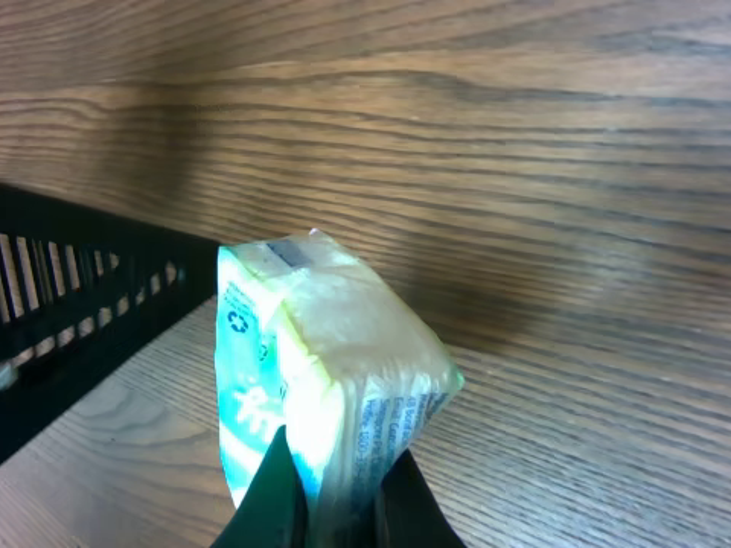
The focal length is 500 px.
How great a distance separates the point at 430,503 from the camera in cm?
6.6

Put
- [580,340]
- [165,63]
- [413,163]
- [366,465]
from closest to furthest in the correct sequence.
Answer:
[366,465], [580,340], [413,163], [165,63]

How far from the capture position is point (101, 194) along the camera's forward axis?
261 mm

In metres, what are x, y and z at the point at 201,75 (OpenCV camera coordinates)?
(-0.071, -0.086, 0.211)

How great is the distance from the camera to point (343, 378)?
6.6 centimetres

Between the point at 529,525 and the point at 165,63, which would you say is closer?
the point at 529,525

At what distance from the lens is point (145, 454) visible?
0.265 metres

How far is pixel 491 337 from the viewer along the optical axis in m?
0.155

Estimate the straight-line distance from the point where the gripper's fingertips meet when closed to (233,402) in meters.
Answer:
0.028

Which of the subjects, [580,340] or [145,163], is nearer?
[580,340]

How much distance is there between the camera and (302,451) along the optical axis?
0.227 feet

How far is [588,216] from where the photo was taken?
0.447ft

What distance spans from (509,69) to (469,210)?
0.042 m

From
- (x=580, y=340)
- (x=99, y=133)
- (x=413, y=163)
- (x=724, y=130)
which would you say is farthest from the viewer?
(x=99, y=133)

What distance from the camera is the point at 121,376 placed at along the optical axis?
26.9 cm

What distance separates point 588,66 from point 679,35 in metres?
0.021

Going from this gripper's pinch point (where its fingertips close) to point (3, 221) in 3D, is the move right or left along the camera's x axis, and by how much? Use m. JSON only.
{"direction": "left", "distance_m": 0.074}

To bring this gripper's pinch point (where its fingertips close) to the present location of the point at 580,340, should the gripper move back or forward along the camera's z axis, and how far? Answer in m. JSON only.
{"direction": "forward", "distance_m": 0.046}

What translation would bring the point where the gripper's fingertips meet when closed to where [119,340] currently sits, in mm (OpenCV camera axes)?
(-60, -18, 29)

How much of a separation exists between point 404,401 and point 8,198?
9.4cm

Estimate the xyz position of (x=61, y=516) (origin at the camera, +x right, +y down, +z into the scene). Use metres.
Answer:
(-0.206, 0.164, 0.328)

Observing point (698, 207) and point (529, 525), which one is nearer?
point (698, 207)

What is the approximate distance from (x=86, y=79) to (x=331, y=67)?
6.43 inches

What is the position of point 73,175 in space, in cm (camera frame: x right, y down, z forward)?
(-16.5, -5.6, 27.5)

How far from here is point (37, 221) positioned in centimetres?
10.7

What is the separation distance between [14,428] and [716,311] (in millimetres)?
165

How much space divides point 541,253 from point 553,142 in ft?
0.103
